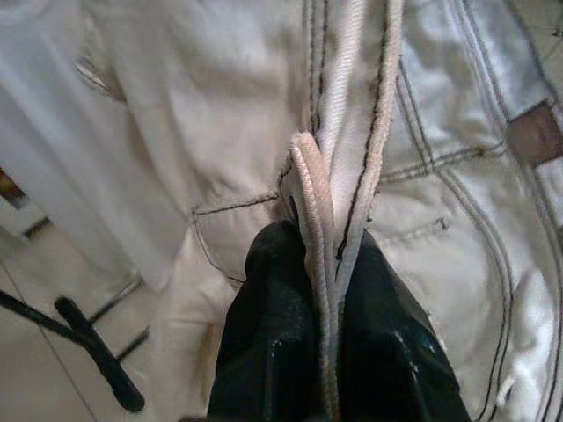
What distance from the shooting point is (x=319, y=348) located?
59 mm

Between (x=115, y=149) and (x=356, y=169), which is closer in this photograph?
(x=356, y=169)

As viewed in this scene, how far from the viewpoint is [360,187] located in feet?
0.221

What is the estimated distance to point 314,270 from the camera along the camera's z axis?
2.46 inches

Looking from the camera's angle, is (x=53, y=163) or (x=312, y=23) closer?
(x=312, y=23)

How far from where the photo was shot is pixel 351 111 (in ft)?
0.237

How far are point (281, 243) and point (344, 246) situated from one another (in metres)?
0.013

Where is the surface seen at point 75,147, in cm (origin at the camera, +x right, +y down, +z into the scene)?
(-34.4, -10.9, 57.5)

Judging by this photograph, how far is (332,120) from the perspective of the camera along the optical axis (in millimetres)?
72

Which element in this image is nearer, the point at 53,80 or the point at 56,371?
the point at 53,80

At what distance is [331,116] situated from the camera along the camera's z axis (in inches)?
2.85

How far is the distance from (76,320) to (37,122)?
1.795ft

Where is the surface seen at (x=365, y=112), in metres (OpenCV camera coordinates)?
(0.016, -0.020, 0.072)

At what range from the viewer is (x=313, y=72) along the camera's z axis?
85mm

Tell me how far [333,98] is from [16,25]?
54.0cm

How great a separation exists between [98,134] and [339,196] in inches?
24.29

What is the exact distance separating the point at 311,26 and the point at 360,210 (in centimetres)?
5.7

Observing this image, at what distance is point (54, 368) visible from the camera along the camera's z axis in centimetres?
84.4

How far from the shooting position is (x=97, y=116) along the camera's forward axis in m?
0.552

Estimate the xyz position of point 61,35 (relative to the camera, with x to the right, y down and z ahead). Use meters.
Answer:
(-0.286, -0.227, 0.447)

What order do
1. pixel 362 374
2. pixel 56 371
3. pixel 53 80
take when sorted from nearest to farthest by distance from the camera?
1. pixel 362 374
2. pixel 53 80
3. pixel 56 371

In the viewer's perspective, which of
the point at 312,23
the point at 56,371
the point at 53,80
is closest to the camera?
the point at 312,23
